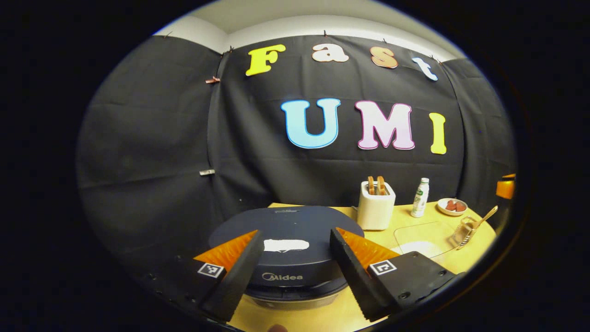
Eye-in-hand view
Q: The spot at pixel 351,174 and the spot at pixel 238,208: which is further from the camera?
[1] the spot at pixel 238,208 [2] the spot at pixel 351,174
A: [1] the spot at pixel 238,208
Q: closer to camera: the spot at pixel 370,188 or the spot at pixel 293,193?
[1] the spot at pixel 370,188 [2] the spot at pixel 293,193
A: [1] the spot at pixel 370,188
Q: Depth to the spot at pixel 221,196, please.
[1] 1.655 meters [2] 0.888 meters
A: [2] 0.888 meters
